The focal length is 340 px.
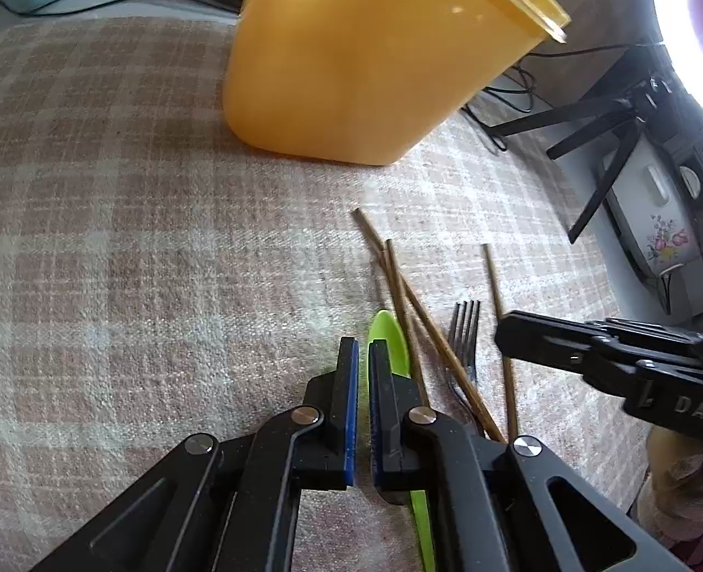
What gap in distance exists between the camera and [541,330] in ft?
0.415

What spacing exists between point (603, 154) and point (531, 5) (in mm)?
619

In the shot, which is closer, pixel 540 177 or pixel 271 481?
pixel 271 481

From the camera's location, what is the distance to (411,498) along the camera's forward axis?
138mm

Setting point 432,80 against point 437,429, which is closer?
point 437,429

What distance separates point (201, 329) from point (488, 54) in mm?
167

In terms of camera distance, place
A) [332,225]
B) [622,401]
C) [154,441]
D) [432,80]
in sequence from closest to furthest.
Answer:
[154,441] → [432,80] → [332,225] → [622,401]

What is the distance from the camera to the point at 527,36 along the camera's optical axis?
99 mm

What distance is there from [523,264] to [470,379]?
0.122m

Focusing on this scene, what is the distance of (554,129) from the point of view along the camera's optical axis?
45.0cm

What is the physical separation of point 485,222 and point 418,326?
0.379 feet

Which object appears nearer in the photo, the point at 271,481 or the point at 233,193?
the point at 271,481

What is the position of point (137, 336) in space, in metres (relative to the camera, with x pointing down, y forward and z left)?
(0.021, 0.113, 0.084)

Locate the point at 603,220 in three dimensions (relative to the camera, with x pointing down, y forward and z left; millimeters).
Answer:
(-99, 429, -405)

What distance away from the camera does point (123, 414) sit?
0.329 feet

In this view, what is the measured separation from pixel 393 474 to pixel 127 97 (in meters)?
0.210

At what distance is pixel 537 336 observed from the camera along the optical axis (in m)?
0.127

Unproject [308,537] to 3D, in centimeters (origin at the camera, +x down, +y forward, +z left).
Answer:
(10.8, 11.5, 1.9)

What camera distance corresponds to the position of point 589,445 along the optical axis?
22.3 cm

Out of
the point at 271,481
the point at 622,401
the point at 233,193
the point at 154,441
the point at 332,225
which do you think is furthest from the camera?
the point at 622,401

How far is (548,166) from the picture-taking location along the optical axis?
36.3 cm

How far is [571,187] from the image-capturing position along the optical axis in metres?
0.382

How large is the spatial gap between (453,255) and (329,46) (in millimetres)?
147
